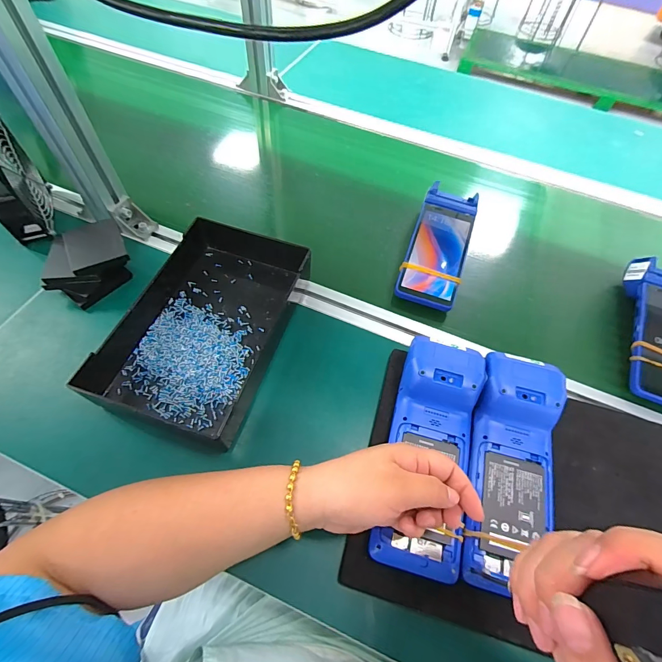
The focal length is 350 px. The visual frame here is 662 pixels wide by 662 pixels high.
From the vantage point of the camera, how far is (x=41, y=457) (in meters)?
0.367

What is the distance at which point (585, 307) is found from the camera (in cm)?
49.3

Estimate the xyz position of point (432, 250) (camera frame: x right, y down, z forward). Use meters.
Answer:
(0.143, -0.113, 0.502)

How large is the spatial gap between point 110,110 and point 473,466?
2.288 ft

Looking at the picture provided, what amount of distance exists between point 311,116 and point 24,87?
1.611 feet

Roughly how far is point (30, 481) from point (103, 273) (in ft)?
3.335

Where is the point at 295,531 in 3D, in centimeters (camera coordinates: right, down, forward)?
(-2.7, 15.4, 26.5)

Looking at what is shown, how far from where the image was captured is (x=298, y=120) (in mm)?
728

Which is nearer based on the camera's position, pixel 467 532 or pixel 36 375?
pixel 467 532

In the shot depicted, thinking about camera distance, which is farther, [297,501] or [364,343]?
[364,343]

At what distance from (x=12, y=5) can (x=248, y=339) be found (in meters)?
0.374

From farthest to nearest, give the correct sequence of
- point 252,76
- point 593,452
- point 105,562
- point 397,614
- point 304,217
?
point 252,76
point 304,217
point 593,452
point 397,614
point 105,562

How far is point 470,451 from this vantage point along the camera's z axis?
0.353 meters

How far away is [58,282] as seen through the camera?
43.2cm

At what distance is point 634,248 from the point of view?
1.882 ft

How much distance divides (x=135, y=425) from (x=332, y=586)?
0.863 feet

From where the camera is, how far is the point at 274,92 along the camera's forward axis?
74.2 cm

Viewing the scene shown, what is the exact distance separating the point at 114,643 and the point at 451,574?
25.8cm

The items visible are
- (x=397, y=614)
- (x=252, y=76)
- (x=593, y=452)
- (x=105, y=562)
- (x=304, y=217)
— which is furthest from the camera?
(x=252, y=76)

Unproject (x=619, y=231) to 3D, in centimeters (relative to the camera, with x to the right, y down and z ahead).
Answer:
(48.7, -16.7, 59.8)

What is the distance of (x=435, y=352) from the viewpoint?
37.1 centimetres

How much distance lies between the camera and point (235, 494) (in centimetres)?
27.0

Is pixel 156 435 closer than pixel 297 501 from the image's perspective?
No
